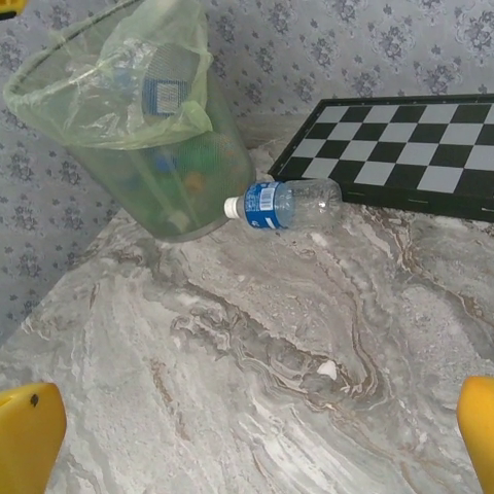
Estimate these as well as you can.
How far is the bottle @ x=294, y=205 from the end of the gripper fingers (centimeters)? 42.7 cm
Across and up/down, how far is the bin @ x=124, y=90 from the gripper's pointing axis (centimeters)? left 13.8 cm; up 4.3 cm
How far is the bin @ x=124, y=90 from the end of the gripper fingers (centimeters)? 40.5 cm
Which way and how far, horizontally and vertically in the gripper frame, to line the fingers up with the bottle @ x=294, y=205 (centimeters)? right 4.9 cm; down 9.7 cm
